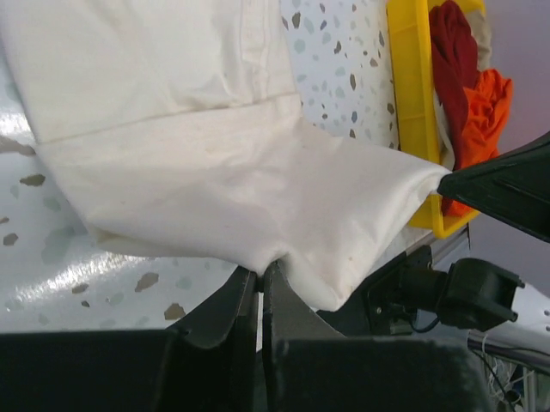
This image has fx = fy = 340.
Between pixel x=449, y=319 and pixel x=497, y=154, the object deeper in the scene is pixel x=497, y=154.
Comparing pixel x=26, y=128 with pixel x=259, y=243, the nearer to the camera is pixel x=259, y=243.
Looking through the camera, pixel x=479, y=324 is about 0.418 m away.
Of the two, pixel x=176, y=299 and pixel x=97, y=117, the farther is pixel x=176, y=299.
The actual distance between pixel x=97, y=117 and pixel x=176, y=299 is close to 0.157 m.
